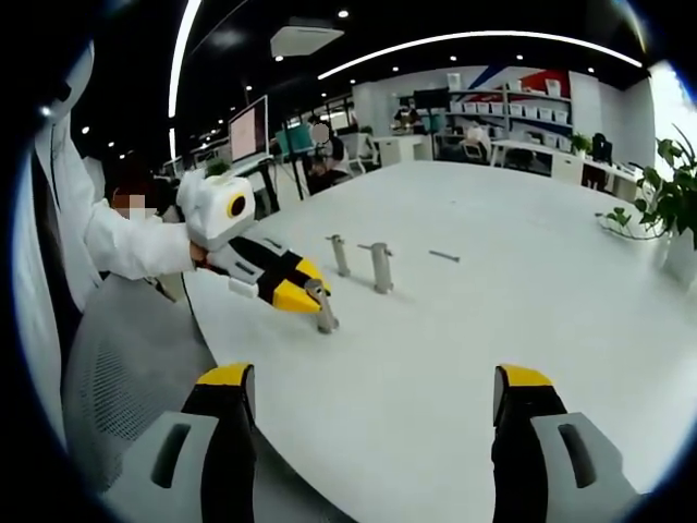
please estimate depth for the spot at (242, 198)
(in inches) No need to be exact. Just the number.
8
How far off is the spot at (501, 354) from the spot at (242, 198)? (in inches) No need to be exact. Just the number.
12
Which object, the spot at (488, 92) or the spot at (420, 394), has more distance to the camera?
spot at (488, 92)
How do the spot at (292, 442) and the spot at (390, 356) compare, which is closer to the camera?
spot at (292, 442)
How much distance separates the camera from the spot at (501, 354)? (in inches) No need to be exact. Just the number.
7
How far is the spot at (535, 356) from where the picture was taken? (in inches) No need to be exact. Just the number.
7
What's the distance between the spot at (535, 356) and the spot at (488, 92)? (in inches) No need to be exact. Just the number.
224
